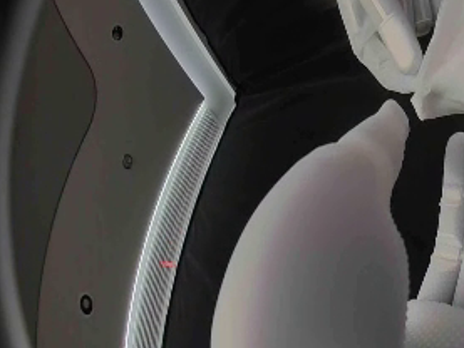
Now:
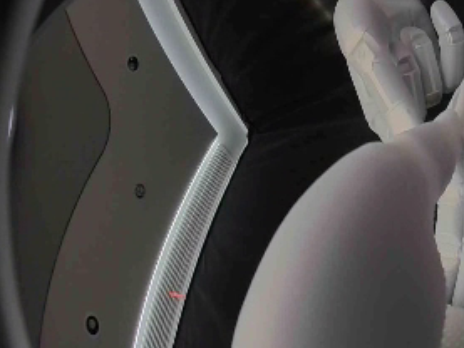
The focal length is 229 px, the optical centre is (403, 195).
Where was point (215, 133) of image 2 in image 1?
[201, 97]
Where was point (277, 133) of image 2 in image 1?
[265, 93]
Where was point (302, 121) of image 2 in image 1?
[290, 80]
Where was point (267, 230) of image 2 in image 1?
[256, 191]
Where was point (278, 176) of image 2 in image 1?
[267, 136]
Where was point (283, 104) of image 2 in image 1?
[271, 64]
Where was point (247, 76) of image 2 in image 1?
[233, 37]
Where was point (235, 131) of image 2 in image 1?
[222, 94]
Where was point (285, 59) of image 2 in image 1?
[273, 18]
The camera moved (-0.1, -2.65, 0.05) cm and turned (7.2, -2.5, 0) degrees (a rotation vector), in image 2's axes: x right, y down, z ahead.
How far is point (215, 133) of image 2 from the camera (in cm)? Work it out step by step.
In image 1: (201, 97)
Lens distortion: too large to triangulate
Estimated depth ≈ 101.8 cm
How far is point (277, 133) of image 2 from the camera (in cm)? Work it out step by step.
In image 1: (265, 93)
Lens distortion: too large to triangulate
Estimated depth ≈ 113.4 cm
